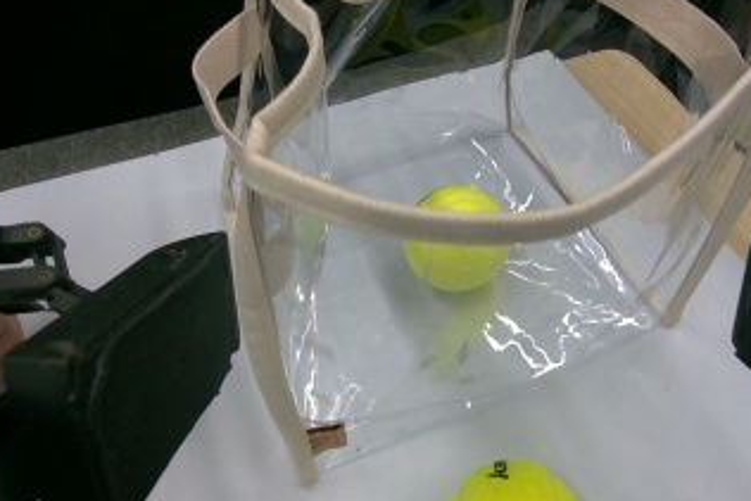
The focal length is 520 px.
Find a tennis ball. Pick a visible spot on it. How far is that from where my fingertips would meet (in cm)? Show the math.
Where the fingertips would meet: at (481, 259), depth ≈ 11.2 cm
Tennis ball: at (528, 480), depth ≈ 22.6 cm
Forward = object depth - fingertip depth = 22.6 - 11.2 = 11.4 cm
Right of the fingertips ≈ 3.0 cm
Down from the fingertips ≈ 10.6 cm
Total distance = √(forward² + right² + down²) = √(11.4² + 3.0² + 10.6²) = 15.9 cm
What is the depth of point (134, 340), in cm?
6.0
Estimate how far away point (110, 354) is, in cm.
5.6
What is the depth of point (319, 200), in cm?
12.4
